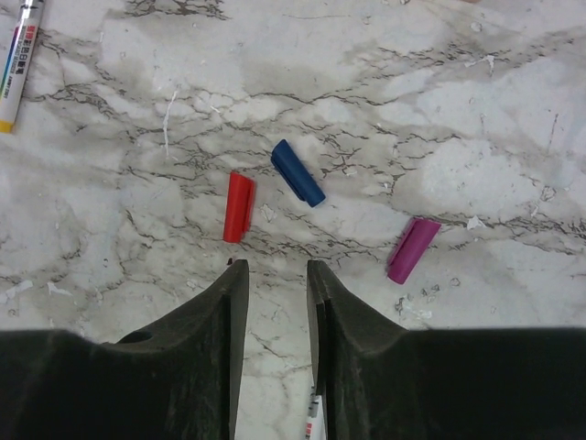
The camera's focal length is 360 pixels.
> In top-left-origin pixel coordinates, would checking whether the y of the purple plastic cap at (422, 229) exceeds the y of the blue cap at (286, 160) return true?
yes
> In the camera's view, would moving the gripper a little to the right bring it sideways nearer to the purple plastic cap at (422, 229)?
yes
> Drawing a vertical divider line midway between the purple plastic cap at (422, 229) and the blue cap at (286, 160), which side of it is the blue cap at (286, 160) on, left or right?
left
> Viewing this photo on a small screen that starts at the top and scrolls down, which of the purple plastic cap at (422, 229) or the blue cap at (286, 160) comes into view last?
the purple plastic cap
